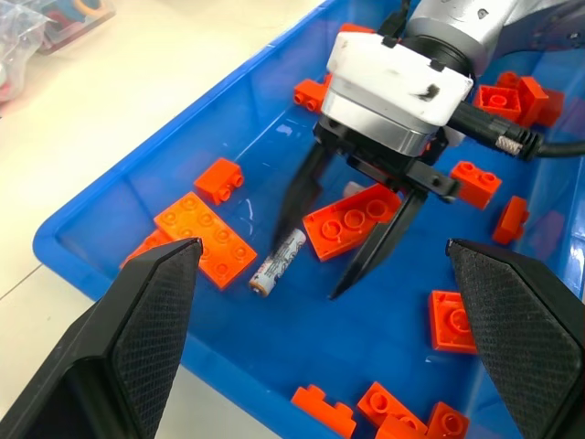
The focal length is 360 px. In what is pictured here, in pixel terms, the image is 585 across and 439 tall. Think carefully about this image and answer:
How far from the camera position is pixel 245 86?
0.253 metres

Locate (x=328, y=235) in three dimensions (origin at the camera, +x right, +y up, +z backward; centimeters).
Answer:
(2.2, -0.9, -22.2)

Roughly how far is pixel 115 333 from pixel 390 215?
0.189 m

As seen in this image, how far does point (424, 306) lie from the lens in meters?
0.203

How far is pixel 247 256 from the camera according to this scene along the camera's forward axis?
0.715 ft

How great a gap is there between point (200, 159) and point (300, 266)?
0.321 feet

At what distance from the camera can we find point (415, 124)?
117 mm

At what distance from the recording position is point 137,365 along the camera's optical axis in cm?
6.3

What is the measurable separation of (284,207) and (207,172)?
74 mm

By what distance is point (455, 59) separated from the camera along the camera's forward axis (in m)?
0.157

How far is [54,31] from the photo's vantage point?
0.368 metres

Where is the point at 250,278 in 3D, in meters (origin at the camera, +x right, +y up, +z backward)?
(-0.025, -0.035, -0.219)

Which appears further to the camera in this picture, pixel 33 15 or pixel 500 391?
pixel 33 15

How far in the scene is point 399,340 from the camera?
193 millimetres

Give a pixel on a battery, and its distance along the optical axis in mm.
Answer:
[277, 262], 212 mm

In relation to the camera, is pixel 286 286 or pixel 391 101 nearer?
pixel 391 101

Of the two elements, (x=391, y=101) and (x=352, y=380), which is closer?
(x=391, y=101)

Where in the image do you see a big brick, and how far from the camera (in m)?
(353, 217), 0.230 m

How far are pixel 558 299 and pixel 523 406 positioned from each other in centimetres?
2.2
